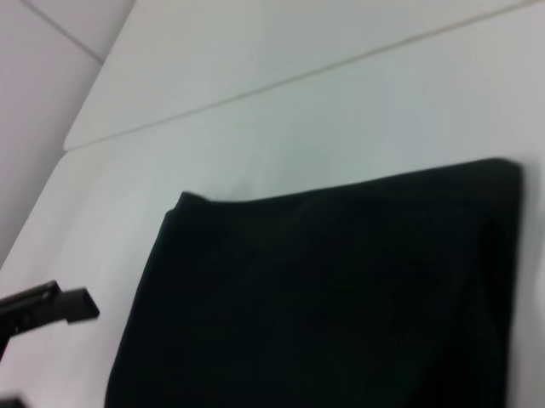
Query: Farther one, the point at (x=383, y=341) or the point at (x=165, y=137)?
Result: The point at (x=165, y=137)
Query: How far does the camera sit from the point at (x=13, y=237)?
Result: 79.2 centimetres
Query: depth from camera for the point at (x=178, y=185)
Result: 49.8 centimetres
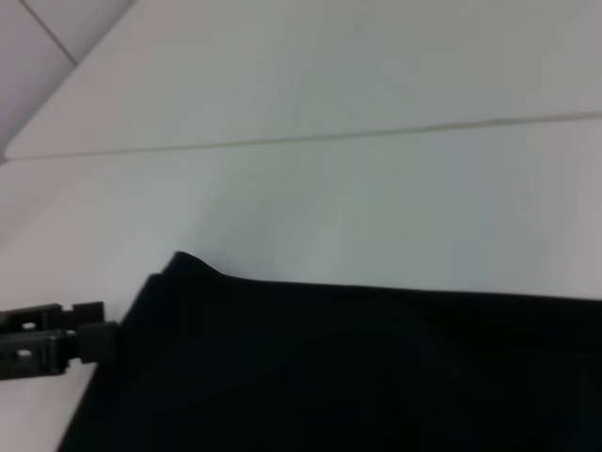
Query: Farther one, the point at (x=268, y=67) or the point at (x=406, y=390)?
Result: The point at (x=268, y=67)
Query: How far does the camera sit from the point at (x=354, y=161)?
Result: 37.0 centimetres
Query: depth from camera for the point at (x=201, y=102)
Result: 53.2 centimetres
